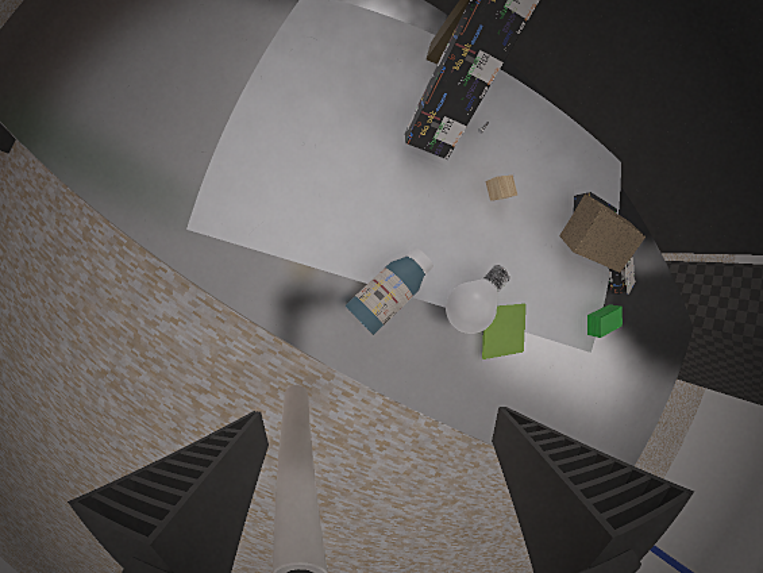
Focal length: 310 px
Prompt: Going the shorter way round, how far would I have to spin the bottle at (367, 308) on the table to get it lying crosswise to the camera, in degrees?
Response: 43

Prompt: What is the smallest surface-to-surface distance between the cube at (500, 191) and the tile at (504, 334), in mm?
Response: 137

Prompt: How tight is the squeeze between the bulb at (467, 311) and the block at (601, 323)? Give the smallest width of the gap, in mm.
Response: 210

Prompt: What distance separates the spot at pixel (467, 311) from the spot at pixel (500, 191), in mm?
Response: 156

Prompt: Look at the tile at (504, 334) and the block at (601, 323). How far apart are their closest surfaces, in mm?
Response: 147

